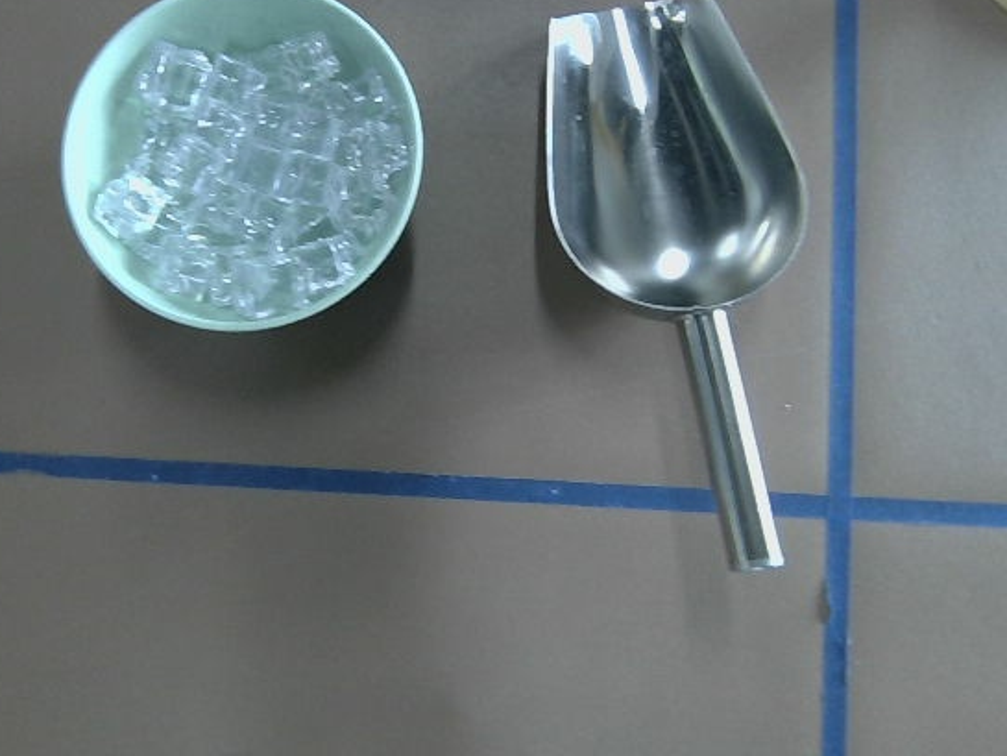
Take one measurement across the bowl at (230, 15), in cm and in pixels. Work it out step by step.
Physical size ≈ 13.7 cm
Edges: (63, 154), (422, 154)
Size in pixels = 422 − 63 = 359 px
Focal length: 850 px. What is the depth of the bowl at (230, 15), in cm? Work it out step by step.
Depth = focal length × physical size ÷ size in pixels = 850 × 13.7 ÷ 359 = 32.4 cm
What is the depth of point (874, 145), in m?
0.374
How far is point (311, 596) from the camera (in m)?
0.359
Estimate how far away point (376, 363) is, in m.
0.369
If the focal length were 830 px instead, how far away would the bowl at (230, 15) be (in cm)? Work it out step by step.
Depth = focal length × physical size ÷ size in pixels = 830 × 13.7 ÷ 359 = 31.7 cm
